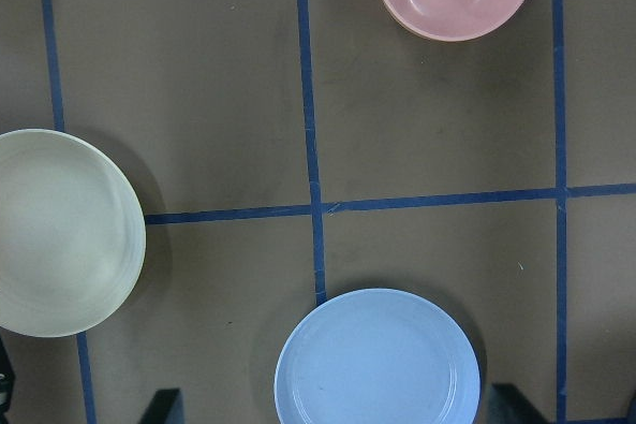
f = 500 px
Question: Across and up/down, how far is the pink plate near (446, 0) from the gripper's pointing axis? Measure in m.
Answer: 0.129 metres to the right, 0.233 metres up

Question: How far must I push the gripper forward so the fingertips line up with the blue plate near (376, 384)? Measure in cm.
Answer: 33.9 centimetres

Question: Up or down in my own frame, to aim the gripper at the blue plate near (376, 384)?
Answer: Down

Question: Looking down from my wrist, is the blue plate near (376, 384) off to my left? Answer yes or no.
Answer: No

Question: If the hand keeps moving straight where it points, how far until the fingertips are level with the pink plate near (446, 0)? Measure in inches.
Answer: 12.9 inches

